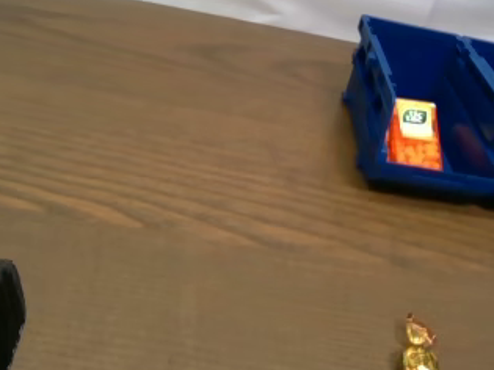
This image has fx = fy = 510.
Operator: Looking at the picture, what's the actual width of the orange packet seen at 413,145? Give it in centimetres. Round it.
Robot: It's about 4cm across.
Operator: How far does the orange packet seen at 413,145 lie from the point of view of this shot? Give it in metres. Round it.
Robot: About 0.39m from the camera.
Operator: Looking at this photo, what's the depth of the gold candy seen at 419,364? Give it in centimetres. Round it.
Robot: Roughly 26cm from the viewpoint.
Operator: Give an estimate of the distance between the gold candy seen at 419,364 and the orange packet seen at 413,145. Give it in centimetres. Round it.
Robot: I'd say 17cm.
